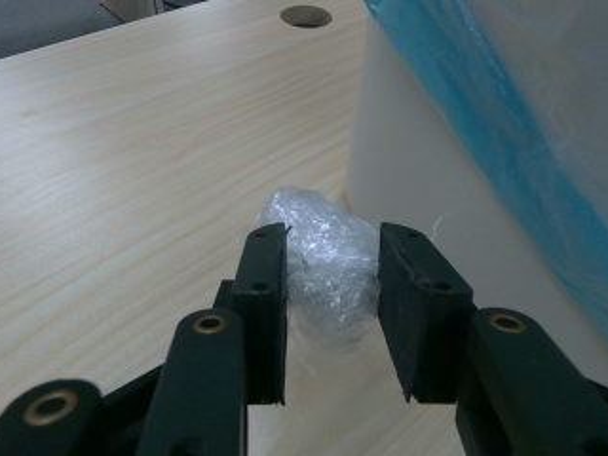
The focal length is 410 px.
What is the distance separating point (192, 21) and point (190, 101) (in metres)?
0.119

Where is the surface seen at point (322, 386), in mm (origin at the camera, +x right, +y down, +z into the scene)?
(7, 66, 171)

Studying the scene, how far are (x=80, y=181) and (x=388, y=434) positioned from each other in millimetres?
204

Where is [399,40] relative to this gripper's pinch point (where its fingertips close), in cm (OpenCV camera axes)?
(2.1, -6.5, 1.2)

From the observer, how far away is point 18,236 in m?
0.205

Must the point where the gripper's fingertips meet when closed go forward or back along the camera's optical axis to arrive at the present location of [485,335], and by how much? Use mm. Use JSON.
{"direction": "back", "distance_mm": 46}

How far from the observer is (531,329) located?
0.069 meters

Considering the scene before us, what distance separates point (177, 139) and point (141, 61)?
0.099 meters

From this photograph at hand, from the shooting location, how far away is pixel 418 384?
81 millimetres

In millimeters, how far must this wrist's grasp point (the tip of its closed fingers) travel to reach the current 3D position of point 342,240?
6

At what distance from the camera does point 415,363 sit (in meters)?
0.080

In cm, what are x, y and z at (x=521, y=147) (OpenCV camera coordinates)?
(5.9, -2.2, 11.2)

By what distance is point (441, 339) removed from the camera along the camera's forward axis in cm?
7.8

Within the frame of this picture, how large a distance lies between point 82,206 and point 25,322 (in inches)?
2.67

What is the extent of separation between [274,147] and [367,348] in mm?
139

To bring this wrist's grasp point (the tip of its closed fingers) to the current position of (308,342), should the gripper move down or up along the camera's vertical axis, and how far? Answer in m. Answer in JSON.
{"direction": "down", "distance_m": 0.023}

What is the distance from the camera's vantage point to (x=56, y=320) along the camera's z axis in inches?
7.08

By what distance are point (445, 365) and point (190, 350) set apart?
48mm

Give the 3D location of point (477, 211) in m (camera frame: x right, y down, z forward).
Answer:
(0.061, -0.006, 0.144)

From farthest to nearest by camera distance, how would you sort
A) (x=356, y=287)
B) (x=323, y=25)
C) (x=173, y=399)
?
(x=323, y=25)
(x=356, y=287)
(x=173, y=399)

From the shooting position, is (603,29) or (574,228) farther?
(574,228)

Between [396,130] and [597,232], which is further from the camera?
[396,130]

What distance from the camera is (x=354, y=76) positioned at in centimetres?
31.8

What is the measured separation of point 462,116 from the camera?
4.73 inches

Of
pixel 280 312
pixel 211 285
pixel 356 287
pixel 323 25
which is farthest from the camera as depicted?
pixel 323 25

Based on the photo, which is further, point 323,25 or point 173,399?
point 323,25

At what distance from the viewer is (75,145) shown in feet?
0.817
